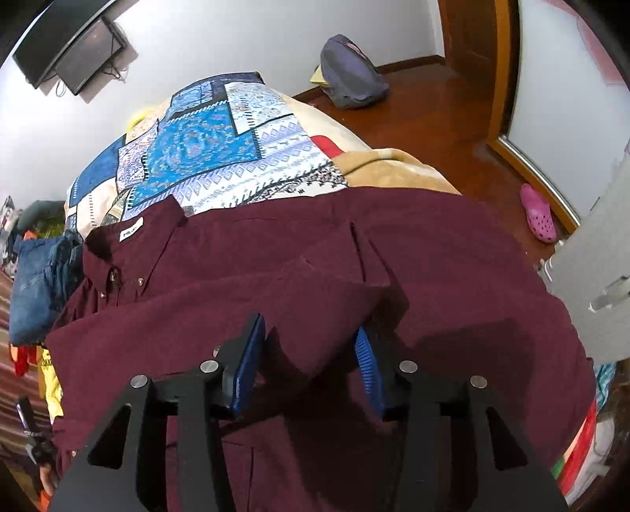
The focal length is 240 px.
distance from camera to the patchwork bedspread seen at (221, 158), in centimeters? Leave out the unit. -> 37.5
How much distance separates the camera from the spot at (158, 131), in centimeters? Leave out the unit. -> 49.4
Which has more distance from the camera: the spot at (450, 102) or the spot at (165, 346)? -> spot at (450, 102)
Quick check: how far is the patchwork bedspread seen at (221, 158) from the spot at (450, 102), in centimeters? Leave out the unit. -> 131.0
